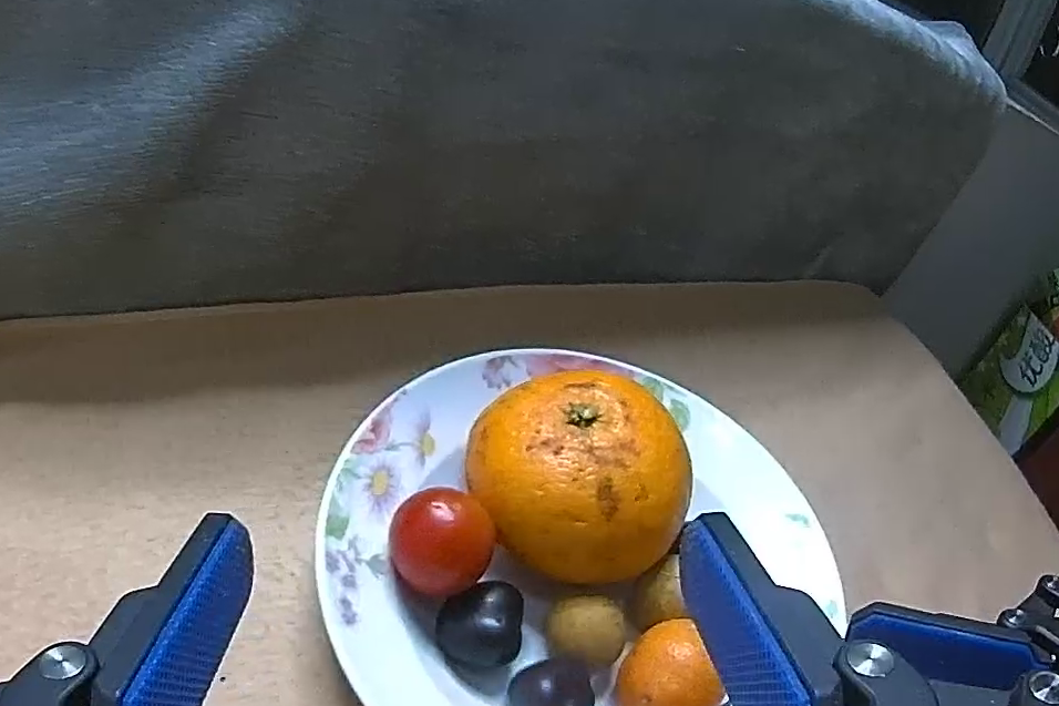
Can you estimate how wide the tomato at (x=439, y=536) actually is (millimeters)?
approx. 31 millimeters
